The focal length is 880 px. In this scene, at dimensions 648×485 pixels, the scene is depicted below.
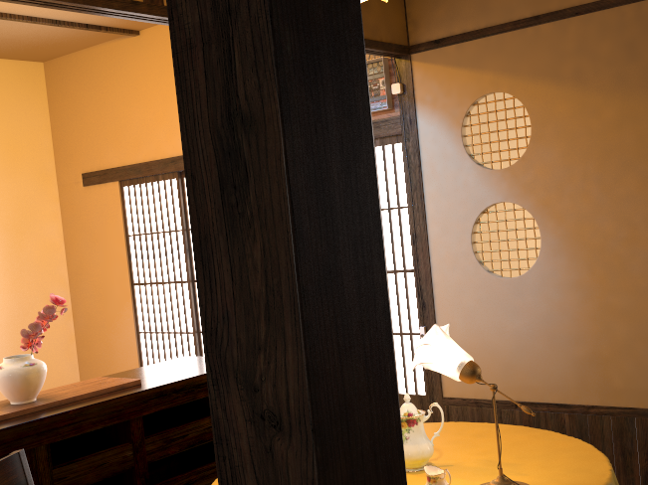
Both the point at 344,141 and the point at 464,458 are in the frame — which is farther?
the point at 464,458

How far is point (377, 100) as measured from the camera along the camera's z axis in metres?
5.26

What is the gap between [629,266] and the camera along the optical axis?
4.40 metres

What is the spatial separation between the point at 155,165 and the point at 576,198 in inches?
128

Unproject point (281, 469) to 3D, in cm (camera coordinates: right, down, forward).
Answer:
(-3, 17, 65)

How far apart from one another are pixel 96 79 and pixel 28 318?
1.98 meters

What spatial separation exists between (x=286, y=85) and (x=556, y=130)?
13.7 feet

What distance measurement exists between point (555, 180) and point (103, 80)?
12.5 feet

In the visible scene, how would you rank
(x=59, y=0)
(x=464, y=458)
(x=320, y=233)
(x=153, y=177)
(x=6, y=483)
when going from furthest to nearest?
(x=153, y=177) > (x=59, y=0) > (x=464, y=458) > (x=6, y=483) > (x=320, y=233)

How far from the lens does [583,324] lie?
4574 mm

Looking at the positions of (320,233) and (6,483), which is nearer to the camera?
(320,233)

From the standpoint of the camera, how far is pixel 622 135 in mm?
4371

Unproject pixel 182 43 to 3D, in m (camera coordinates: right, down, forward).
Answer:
(-0.11, -0.15, 0.67)

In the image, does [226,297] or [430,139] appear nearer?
[226,297]

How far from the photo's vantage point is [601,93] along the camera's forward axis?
442 centimetres

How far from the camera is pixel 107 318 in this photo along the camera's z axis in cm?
709

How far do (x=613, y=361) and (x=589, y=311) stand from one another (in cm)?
28

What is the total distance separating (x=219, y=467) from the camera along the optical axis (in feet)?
2.26

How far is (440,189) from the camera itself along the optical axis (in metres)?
5.05

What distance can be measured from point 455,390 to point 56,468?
2661 mm

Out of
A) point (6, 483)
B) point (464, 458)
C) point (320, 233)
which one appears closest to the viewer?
point (320, 233)

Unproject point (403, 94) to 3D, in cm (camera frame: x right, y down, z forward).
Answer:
(46, -86, 515)

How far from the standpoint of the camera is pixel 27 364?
3.16 metres
